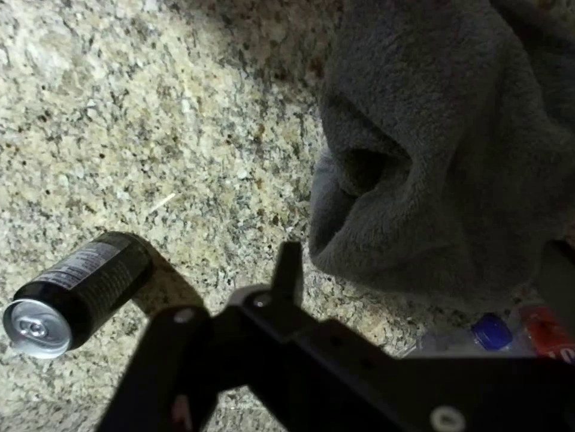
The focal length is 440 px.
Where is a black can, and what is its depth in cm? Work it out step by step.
Pixel: (79, 294)
Edges: (56, 263), (101, 325)
Span in the image = √((101 − 56)² + (325 − 263)²) = 77 px
True span ≈ 6.3 cm
Distance = focal length × true span / span in the image = 440 × 6.3 / 77 = 36.0 cm
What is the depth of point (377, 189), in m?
0.311
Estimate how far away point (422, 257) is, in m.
0.327
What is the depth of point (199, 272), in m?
0.444
